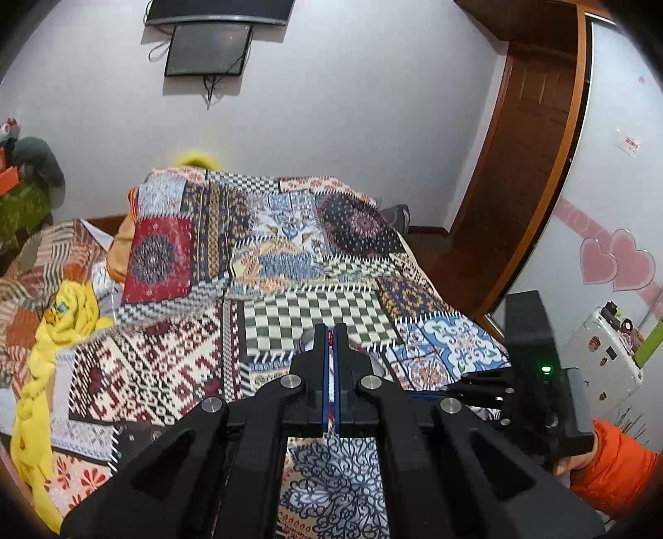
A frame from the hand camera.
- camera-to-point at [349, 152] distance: 146.1cm.
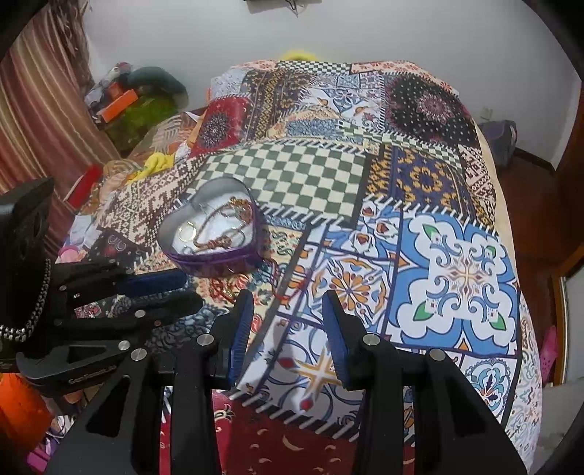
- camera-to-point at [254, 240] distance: 17.4cm.
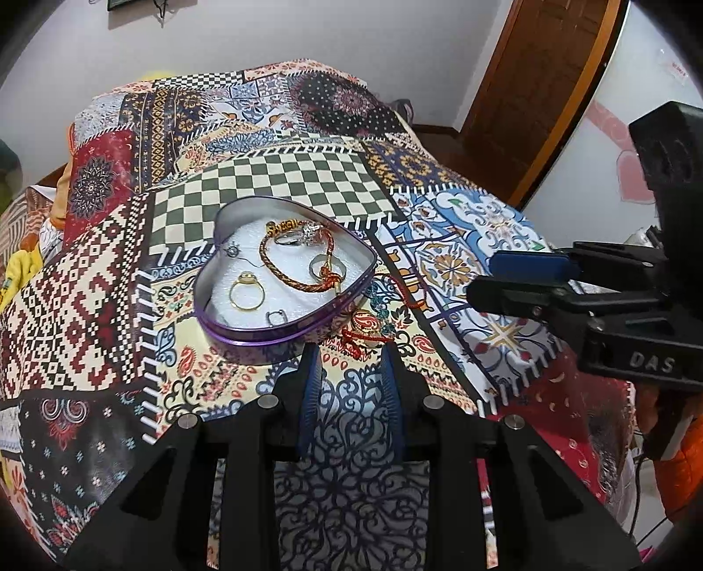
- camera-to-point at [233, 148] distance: 30.5cm.
